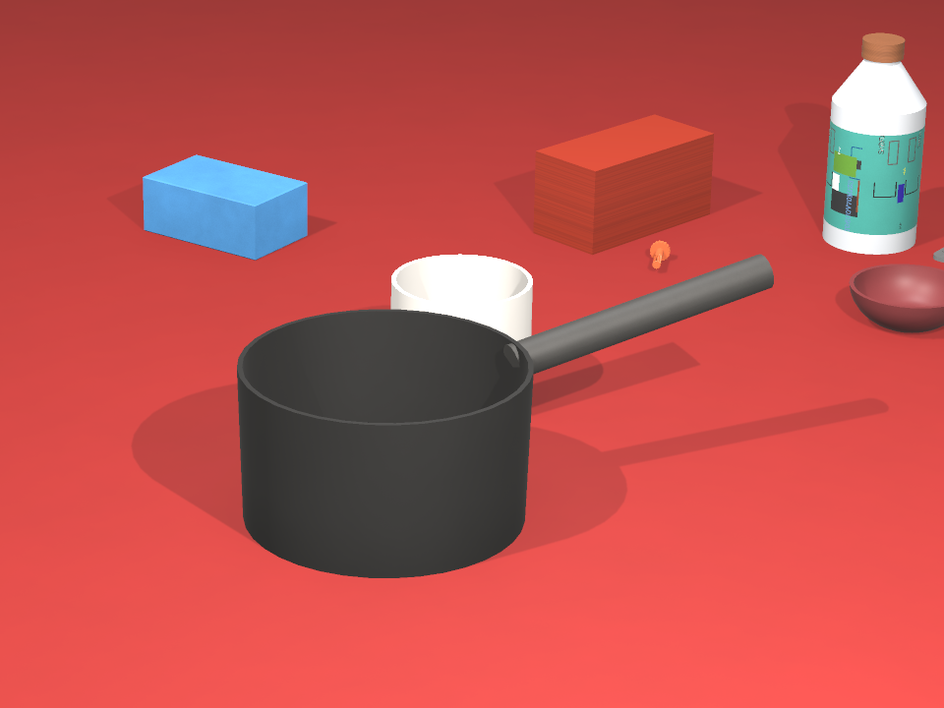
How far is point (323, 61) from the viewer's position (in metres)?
2.574

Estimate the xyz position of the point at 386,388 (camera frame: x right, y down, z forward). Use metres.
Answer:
(-0.051, 0.021, 1.816)

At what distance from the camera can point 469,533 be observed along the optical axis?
5.547 ft

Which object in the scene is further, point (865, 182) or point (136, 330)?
point (865, 182)

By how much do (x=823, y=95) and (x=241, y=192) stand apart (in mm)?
596

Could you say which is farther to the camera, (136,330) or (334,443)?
(136,330)

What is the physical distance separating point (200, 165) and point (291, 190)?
0.084 meters

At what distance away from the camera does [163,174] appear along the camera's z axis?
85.61 inches

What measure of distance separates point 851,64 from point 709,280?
0.847 metres

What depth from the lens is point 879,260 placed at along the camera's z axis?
85.02 inches

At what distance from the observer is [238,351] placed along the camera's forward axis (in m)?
1.981

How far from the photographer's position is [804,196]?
2.282 meters

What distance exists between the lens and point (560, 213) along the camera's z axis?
2.171 m

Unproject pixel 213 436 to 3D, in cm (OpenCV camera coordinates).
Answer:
(-15.9, 5.1, 185.7)

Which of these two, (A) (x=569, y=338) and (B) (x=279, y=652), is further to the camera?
(A) (x=569, y=338)

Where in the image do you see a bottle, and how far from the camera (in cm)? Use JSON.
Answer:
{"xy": [875, 153], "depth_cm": 214.0}

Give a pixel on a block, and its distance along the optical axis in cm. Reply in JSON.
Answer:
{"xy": [622, 183], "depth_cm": 215.9}

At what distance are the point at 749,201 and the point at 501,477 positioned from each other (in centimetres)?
63.4

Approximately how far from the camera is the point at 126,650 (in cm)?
160.1
